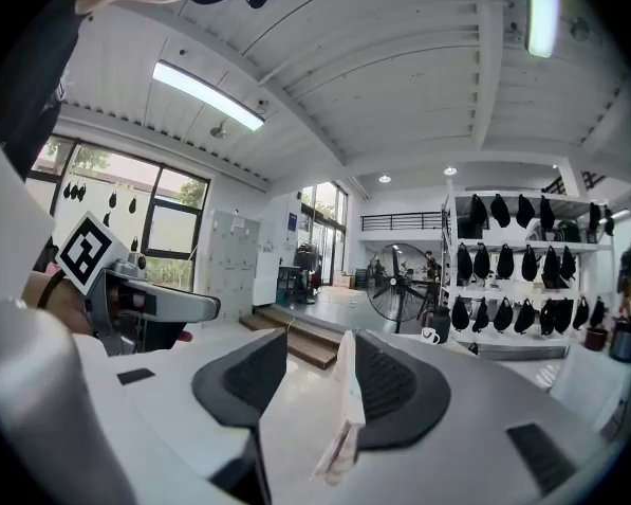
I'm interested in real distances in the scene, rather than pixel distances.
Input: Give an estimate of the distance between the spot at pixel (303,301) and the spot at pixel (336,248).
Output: 3.26 m
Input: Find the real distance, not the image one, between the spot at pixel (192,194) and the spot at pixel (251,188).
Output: 1.17 m
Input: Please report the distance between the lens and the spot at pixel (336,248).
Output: 6.31 m
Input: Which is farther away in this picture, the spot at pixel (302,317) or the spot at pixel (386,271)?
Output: the spot at pixel (302,317)
